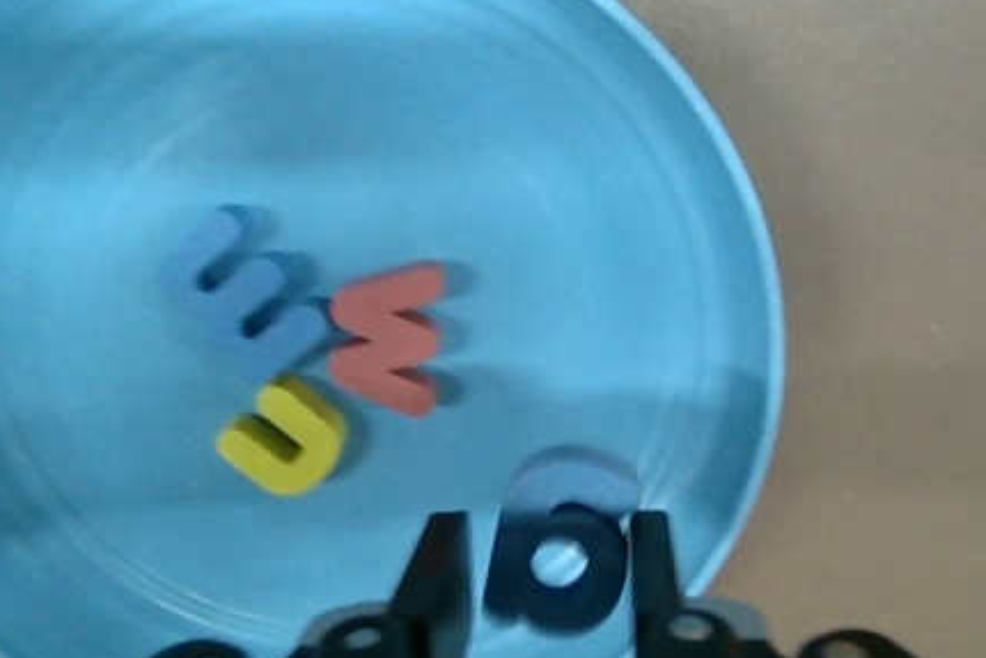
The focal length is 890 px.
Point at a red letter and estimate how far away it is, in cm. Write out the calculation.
Location: (395, 338)
Edge pixels: (378, 404), (389, 272)
Span in pixels = √((389 − 378)² + (404 − 272)²) = 132 px
Physical span ≈ 3.0 cm
Depth = focal length × physical span / span in pixels = 890 × 3.0 / 132 = 20.2 cm
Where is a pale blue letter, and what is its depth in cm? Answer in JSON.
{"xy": [244, 292], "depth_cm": 19.3}
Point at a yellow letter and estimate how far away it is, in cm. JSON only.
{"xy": [285, 441], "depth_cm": 20.7}
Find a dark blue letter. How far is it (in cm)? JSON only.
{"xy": [553, 565], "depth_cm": 14.7}
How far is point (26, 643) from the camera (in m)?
0.196
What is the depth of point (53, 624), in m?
0.199
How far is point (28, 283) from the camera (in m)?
0.193
